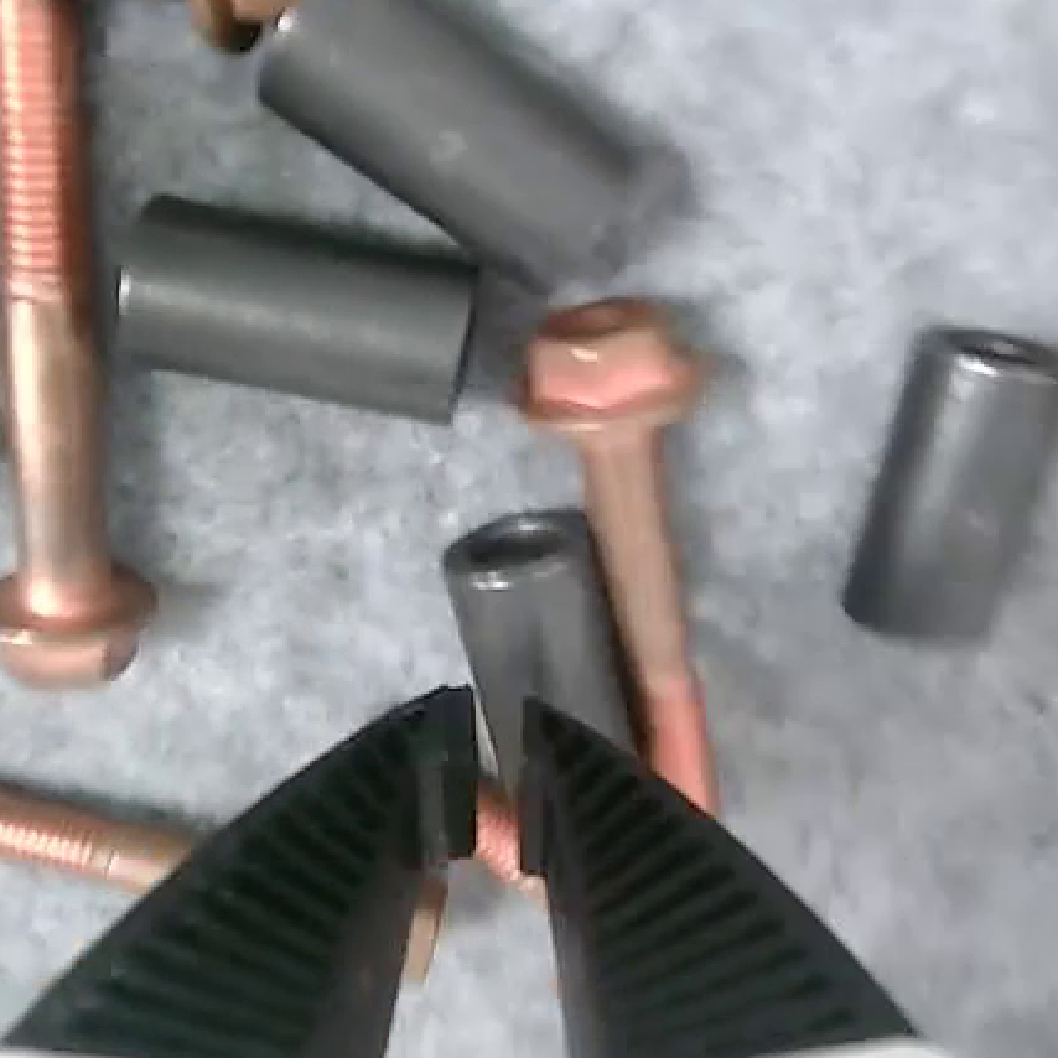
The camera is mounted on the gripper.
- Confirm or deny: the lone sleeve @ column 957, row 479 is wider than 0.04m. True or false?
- False.
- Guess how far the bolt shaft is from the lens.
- Roughly 0.133m.
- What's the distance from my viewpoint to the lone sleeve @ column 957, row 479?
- Roughly 0.126m.
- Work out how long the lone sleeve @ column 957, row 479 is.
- Roughly 0.037m.
